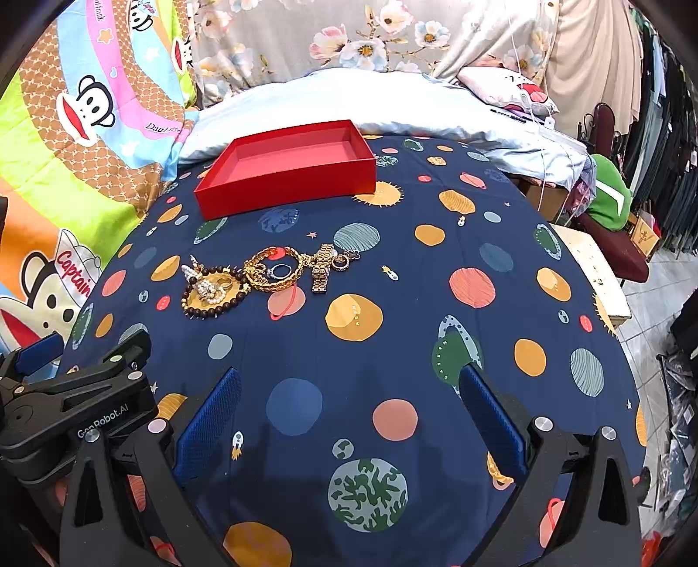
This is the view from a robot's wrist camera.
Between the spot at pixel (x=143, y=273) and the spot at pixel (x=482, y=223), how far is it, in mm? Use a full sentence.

The Euclidean distance from the spot at pixel (x=482, y=223) to the spot at pixel (x=143, y=273) measures 438 mm.

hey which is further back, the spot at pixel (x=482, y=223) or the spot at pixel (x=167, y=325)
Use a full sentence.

Of the spot at pixel (x=482, y=223) and the spot at pixel (x=167, y=325), the one sitting further away is the spot at pixel (x=482, y=223).

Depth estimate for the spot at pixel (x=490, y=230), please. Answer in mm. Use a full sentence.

The spot at pixel (x=490, y=230) sits 292 mm from the camera.

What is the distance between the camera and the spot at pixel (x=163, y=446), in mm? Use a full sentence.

Relative to the camera, the spot at pixel (x=163, y=446) sits at a depth of 56 mm.

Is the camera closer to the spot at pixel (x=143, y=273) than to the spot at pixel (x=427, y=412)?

no

